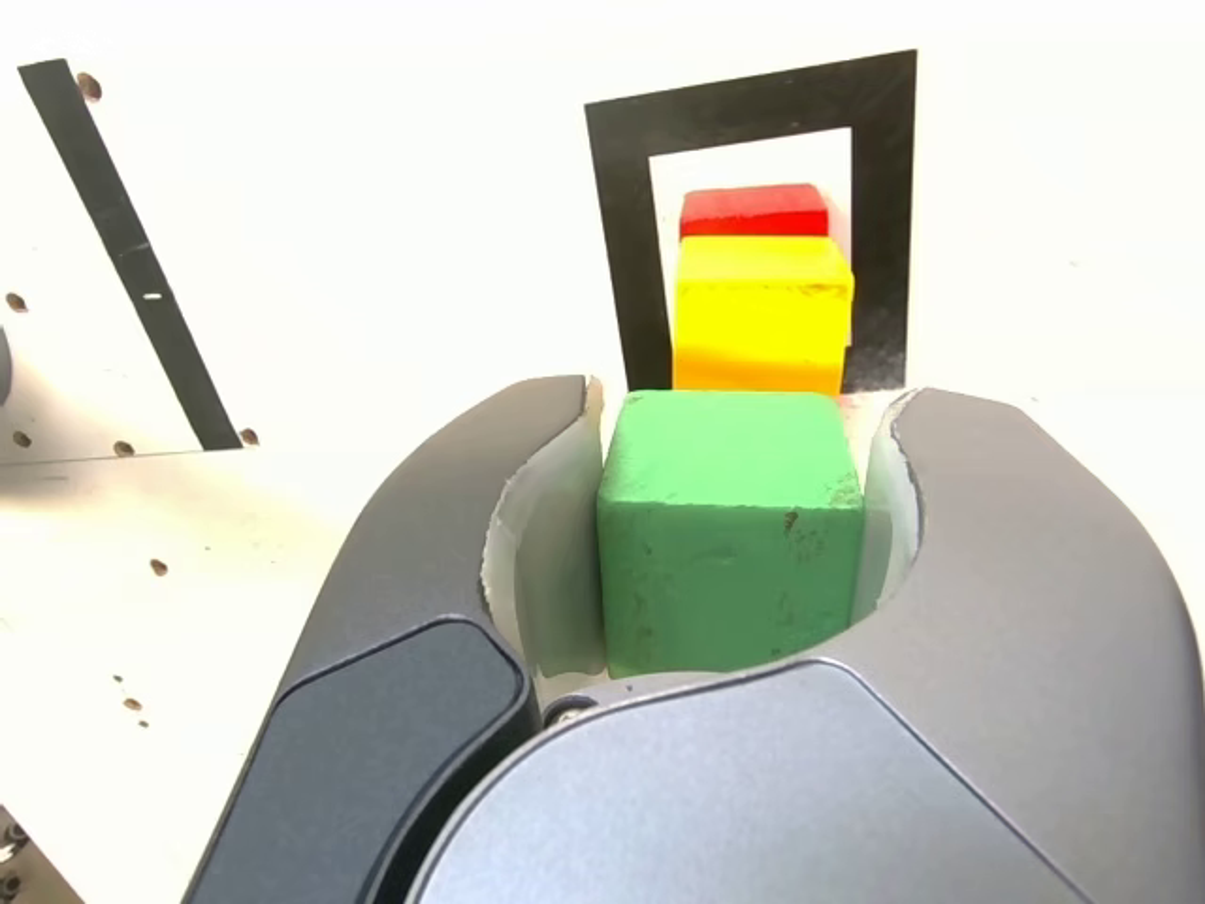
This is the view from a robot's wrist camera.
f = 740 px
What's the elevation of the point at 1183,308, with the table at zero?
0 mm.
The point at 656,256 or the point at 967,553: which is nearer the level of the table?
The point at 656,256.
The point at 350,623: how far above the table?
196 mm.
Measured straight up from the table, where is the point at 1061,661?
199 mm.
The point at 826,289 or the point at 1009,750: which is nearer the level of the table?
The point at 826,289.
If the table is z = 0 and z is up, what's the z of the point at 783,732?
207 mm.
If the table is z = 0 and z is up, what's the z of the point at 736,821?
215 mm.
